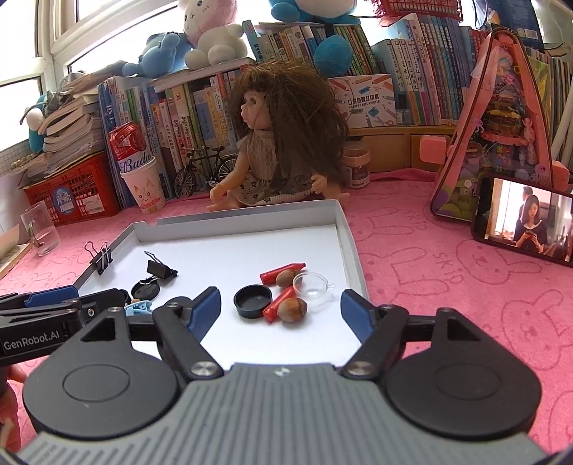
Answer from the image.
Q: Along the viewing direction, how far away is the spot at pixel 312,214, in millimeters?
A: Around 331 mm.
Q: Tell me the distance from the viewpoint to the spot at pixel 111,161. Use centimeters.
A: I'd say 49.7 cm.
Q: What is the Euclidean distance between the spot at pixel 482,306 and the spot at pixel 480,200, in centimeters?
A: About 13.3 cm, straight-line.
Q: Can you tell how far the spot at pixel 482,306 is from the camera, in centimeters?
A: 17.6 cm.
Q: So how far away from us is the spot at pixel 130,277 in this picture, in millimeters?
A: 289 mm or so.
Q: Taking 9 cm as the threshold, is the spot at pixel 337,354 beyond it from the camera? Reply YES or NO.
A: YES
